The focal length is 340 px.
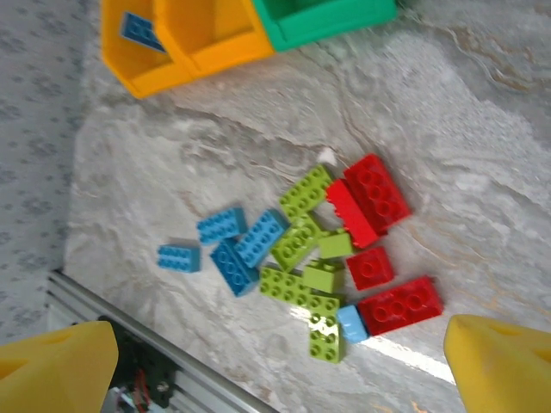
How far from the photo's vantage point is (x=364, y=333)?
292 mm

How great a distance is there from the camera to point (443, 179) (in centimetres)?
28.5

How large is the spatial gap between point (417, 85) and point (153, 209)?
388 mm

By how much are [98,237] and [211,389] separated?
33.0 centimetres

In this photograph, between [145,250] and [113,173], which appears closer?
[145,250]

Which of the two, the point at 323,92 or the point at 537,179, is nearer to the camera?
the point at 537,179

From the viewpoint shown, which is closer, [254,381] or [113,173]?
[254,381]

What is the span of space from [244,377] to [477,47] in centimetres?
41.8

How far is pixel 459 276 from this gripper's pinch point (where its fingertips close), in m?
0.241

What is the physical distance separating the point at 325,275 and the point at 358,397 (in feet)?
0.427

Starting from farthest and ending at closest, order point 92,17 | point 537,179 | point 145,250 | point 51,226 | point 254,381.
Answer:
point 51,226, point 92,17, point 145,250, point 254,381, point 537,179

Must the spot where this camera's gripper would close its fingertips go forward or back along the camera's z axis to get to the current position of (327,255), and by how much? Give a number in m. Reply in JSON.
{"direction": "forward", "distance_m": 0.219}

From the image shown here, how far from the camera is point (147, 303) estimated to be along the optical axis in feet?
1.682

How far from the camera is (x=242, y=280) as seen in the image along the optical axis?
1.251 feet

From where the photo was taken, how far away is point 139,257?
523 millimetres

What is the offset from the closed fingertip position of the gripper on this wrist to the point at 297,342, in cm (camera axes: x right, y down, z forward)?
(2.2, 11.3, 27.3)

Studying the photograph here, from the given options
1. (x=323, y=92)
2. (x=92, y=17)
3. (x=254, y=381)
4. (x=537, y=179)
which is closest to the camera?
(x=537, y=179)

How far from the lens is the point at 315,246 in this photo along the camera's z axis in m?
0.347

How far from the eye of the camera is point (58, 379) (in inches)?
2.78

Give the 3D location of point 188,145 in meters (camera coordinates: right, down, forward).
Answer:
(-0.120, -0.084, 0.459)

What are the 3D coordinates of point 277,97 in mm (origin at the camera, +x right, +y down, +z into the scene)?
(1, -123, 379)

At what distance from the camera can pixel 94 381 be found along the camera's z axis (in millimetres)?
84

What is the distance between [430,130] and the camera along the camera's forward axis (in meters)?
0.291

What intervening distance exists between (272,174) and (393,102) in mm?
147

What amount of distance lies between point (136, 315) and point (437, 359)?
1.432 ft

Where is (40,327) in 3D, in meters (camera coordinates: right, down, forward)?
(-0.503, 0.257, 0.709)

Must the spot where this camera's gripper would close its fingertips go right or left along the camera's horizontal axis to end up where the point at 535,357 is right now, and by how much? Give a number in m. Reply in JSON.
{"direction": "right", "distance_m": 0.051}
